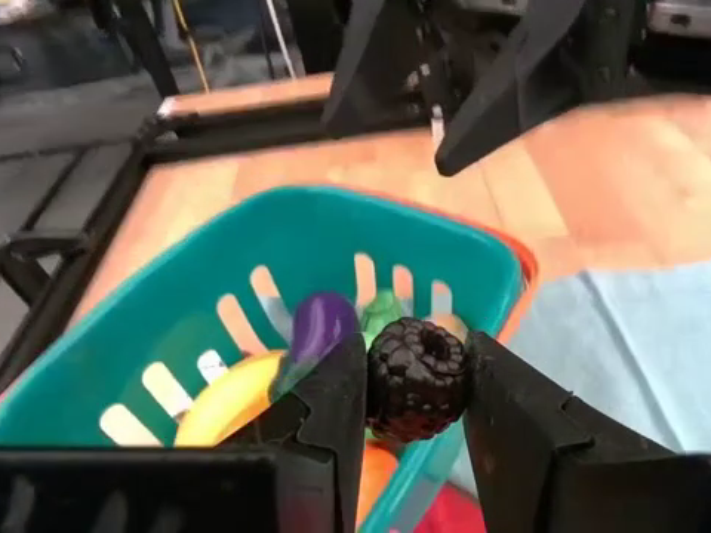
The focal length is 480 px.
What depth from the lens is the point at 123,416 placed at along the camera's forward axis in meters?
0.235

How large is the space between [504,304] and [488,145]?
0.203ft

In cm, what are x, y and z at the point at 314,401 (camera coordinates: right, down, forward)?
(-0.6, 2.0, 7.1)

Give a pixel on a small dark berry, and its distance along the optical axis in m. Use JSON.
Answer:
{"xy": [414, 381], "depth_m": 0.089}

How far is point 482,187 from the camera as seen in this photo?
0.411 metres

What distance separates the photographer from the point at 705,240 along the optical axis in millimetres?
326

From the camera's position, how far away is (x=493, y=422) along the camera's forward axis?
79 mm

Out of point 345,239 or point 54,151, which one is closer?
point 345,239

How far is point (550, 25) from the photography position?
156 millimetres

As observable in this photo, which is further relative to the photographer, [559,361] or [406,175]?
[406,175]

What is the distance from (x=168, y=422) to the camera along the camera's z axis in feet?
0.838

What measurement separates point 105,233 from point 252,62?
2147 mm

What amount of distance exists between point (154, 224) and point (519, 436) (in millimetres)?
431

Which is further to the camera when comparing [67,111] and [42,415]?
[67,111]

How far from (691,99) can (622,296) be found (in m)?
0.295

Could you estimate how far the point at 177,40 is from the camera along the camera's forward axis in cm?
210.1

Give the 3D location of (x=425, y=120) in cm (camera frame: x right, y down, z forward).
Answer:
(7.2, -15.0, 49.2)

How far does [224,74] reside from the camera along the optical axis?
225.9 cm
